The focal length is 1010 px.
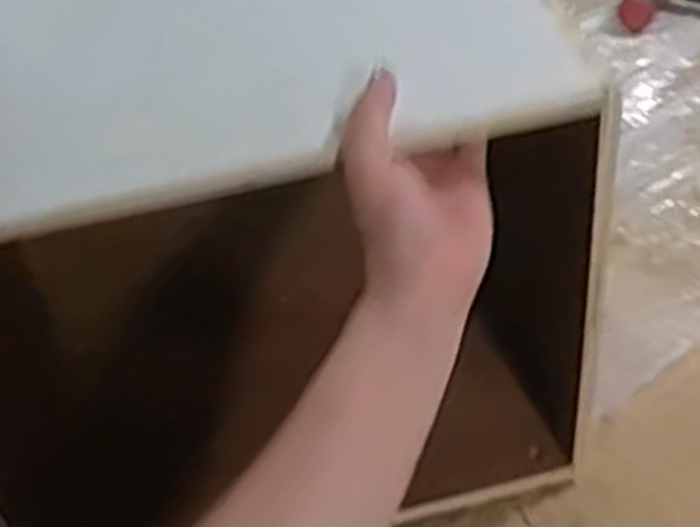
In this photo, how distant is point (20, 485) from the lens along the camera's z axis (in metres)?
0.797

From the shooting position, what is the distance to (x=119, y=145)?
0.702 meters

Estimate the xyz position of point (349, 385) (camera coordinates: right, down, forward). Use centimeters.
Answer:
(0.0, 5.5, 45.7)

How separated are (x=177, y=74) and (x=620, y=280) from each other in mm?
391

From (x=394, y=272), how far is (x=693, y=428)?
40.0cm

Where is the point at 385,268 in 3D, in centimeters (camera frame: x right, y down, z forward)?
(1.6, 0.2, 46.7)

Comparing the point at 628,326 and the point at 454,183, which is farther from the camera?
the point at 628,326

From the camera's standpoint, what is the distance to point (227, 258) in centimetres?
83.9

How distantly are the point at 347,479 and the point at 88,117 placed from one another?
0.350 metres

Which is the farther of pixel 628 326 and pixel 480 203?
pixel 628 326

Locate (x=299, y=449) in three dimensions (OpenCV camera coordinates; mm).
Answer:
(-22, 82, 449)

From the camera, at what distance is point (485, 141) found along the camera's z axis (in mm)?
517

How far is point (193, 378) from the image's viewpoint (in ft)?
2.790

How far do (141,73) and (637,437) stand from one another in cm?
44.7

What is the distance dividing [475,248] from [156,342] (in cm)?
42.1

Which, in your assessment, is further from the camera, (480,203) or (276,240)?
(276,240)

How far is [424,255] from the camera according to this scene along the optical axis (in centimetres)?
46.8

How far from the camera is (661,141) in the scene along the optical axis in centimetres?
96.4

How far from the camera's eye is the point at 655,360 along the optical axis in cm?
79.8

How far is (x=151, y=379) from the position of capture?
0.839m

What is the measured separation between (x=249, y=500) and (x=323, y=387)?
0.059 meters

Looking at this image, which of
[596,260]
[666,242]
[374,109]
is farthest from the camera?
[666,242]

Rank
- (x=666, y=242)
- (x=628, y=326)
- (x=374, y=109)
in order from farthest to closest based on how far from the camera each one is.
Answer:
(x=666, y=242) → (x=628, y=326) → (x=374, y=109)
